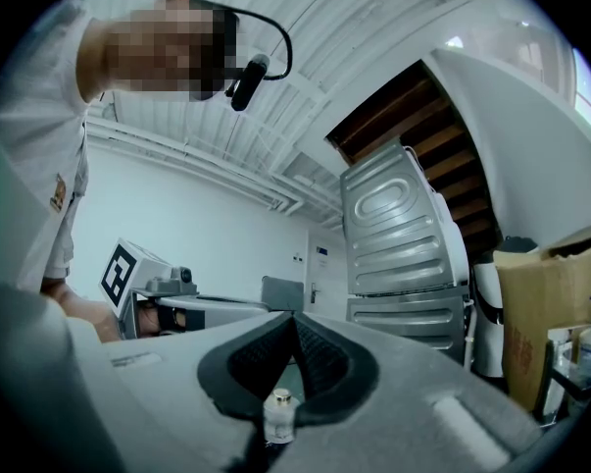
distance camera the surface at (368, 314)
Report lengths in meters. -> Around 0.58 m.
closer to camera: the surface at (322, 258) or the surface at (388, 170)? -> The surface at (388, 170).
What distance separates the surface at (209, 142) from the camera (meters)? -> Around 1.66 m.
